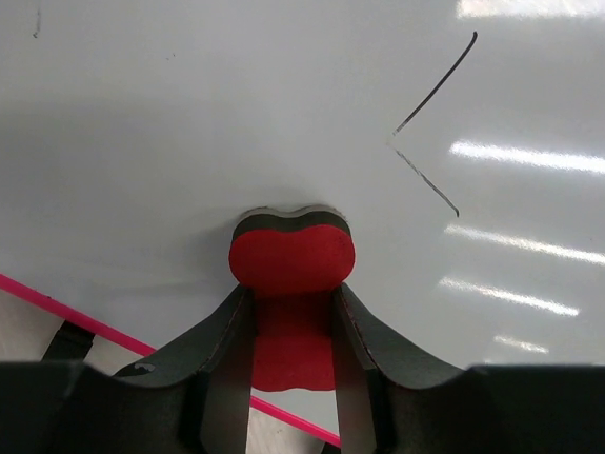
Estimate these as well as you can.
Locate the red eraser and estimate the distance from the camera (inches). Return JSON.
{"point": [290, 258], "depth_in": 5}
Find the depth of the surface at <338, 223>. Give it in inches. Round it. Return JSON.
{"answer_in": 5}
